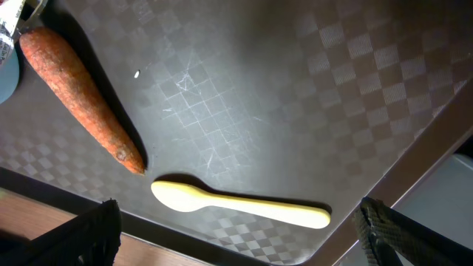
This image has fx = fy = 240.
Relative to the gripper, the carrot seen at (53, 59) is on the left.
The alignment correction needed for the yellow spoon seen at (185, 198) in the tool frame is 45 mm to the left and 73 mm down.
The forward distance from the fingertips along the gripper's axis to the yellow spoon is 99 mm.
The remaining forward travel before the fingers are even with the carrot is 83 mm.
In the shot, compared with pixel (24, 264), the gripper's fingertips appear higher.
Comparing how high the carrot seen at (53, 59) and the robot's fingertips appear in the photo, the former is higher.
